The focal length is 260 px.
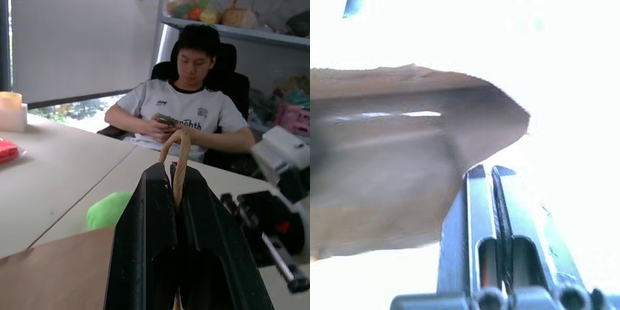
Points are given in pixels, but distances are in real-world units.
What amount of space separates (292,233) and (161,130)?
0.775 metres

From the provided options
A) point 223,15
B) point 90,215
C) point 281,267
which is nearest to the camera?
point 281,267

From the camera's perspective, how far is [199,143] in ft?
3.391

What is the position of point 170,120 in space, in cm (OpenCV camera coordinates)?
(5.8, -12.8, 96.1)

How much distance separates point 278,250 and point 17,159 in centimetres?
49.5

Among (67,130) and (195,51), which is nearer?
(67,130)

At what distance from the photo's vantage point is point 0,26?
0.839 meters

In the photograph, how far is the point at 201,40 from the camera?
97.2 centimetres

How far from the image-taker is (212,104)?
1098 mm

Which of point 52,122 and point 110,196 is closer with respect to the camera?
point 110,196

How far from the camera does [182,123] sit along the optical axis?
1.086 m

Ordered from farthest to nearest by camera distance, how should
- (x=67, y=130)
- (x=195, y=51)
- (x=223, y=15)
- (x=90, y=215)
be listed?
1. (x=223, y=15)
2. (x=195, y=51)
3. (x=67, y=130)
4. (x=90, y=215)

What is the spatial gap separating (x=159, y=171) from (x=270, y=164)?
0.164 meters

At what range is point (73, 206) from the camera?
0.413 m

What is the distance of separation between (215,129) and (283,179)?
92.5 cm

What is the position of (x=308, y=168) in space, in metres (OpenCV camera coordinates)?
(0.121, 0.011, 0.206)

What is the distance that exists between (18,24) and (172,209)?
3.512ft

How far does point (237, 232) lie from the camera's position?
0.064m

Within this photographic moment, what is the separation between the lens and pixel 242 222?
0.233 m

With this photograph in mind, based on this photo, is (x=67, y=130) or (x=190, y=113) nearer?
(x=67, y=130)

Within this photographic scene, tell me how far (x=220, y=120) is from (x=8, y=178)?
0.871 m

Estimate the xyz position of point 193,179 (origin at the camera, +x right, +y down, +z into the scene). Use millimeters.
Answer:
(11, 7, 76)

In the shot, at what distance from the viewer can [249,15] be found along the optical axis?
4.292 ft
